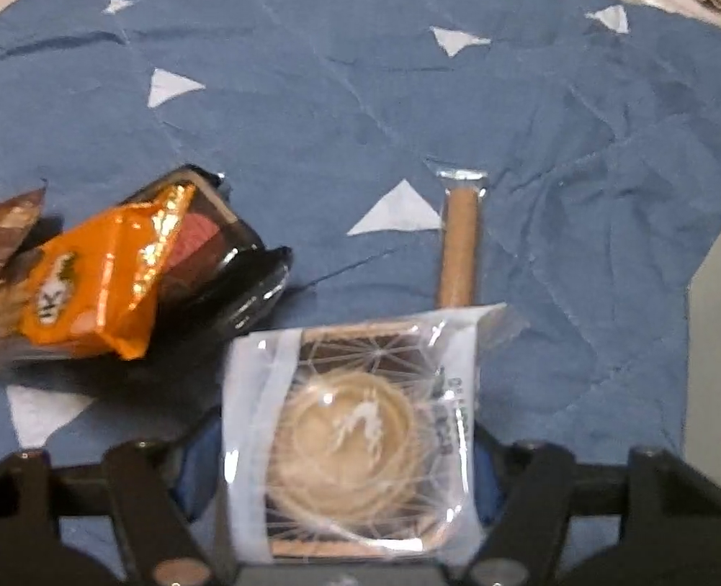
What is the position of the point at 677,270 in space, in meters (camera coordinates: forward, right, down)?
(0.218, 0.148, -0.011)

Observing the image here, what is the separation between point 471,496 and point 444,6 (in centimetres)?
35.4

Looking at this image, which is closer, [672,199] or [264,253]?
[264,253]

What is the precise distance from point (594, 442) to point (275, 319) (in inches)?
5.29

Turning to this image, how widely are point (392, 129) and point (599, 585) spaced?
25.4 cm

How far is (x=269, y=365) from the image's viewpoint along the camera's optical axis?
0.126 meters

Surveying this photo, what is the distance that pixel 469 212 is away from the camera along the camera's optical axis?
0.234 metres

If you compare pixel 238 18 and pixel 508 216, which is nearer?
pixel 508 216

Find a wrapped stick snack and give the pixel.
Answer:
(460, 247)

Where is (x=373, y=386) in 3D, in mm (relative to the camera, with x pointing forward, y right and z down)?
(119, 3, 21)

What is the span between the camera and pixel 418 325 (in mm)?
127

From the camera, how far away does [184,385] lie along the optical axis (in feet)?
0.638

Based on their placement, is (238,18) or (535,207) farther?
(238,18)

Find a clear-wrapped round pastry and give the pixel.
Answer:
(353, 434)

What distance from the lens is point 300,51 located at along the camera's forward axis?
316mm

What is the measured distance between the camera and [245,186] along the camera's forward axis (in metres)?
0.253

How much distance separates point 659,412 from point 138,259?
0.641ft

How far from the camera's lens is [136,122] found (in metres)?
0.277

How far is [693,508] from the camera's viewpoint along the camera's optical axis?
0.232 ft
